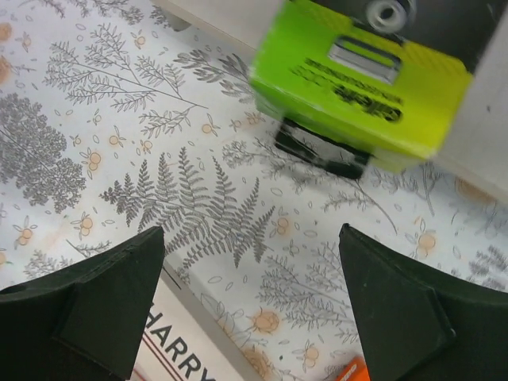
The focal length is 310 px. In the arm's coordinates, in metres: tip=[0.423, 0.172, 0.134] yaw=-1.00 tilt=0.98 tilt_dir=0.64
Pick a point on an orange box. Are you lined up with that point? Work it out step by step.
Orange box: pixel (355, 365)
Spot straight below the gripper: (266, 231)
Offset right in the image ≈ 0.069 m
Offset up in the image ≈ -0.104 m
Image right, in the arm's axes = (cos(yaw), sin(yaw)) = (cos(-1.00), sin(-1.00)) = (0.540, -0.841)
Image up, in the arm's axes = (-sin(yaw), cos(yaw)) = (0.841, 0.540)
Move = offset right × image right + offset up × image up = 0.069 × (0.540, -0.841) + (-0.104) × (0.841, 0.540) = (-0.050, -0.114) m
New position = tip + move = (0.423, 0.172) + (-0.050, -0.114) = (0.373, 0.058) m
Distance to move = √((-0.050)² + (-0.114)²) = 0.124 m
Lined up (within 0.02 m)? 0.124 ≥ 0.02, so no
